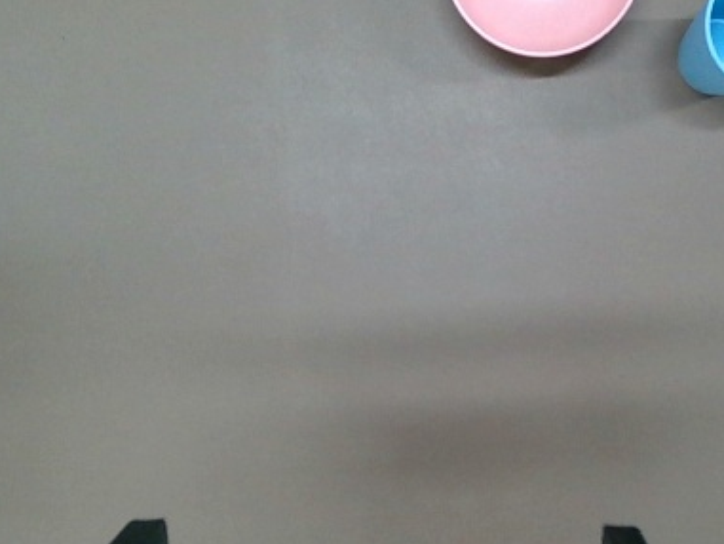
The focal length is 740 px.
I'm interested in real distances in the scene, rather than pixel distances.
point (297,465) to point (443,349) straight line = 150 mm
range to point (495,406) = 567 mm
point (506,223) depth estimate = 554 mm
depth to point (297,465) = 593 mm
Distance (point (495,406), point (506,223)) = 142 mm
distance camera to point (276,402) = 591 mm
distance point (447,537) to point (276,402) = 174 mm
